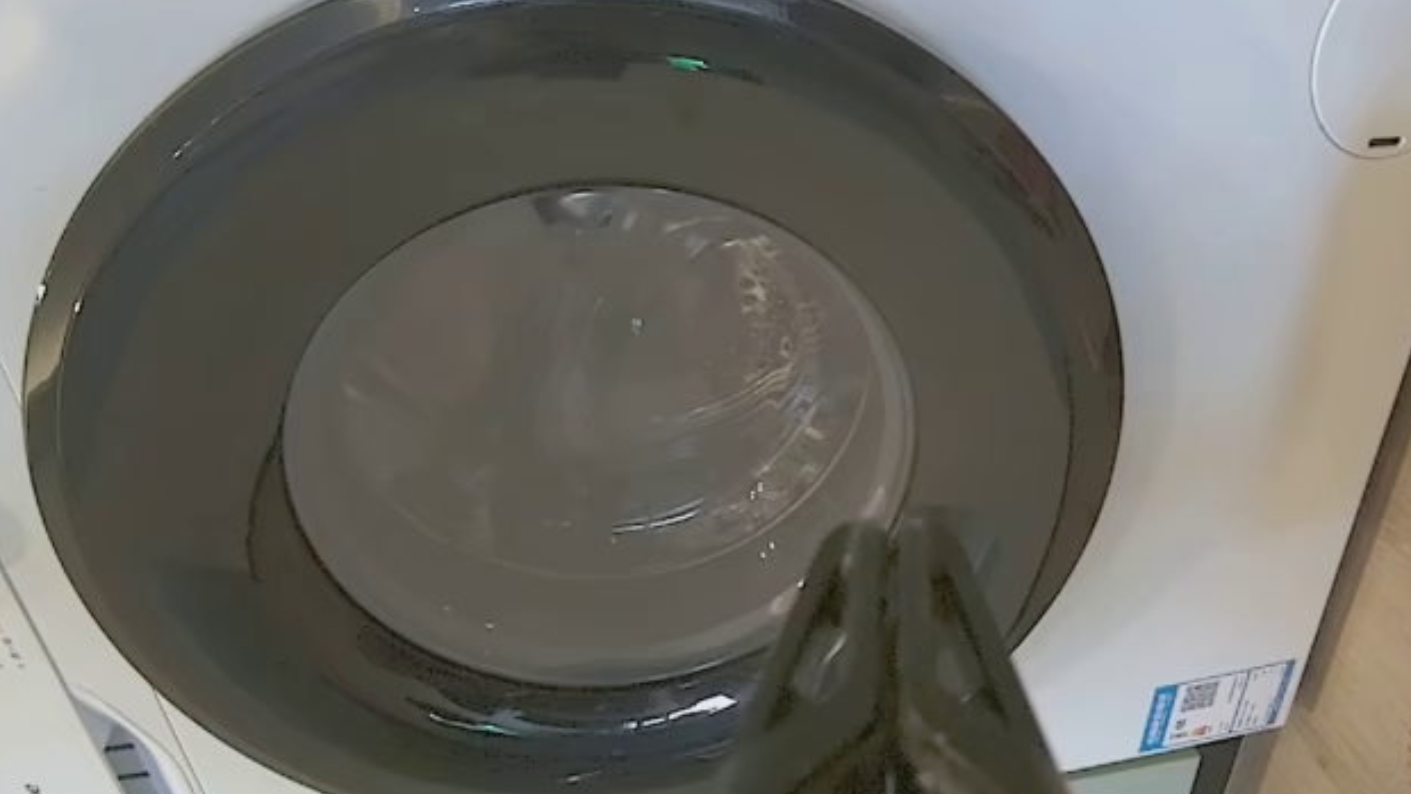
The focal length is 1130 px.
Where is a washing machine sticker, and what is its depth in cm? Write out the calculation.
Location: (1223, 706)
Endpoints: (1148, 721), (1286, 692)
Apparent span = √((1286 − 1148)² + (721 − 692)²) = 141 px
Actual span ≈ 10.3 cm
Depth = focal length × actual span / apparent span = 1130 × 10.3 / 141 = 82.5 cm
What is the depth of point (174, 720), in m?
0.582
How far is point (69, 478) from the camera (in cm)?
47.1
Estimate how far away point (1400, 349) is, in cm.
64.3
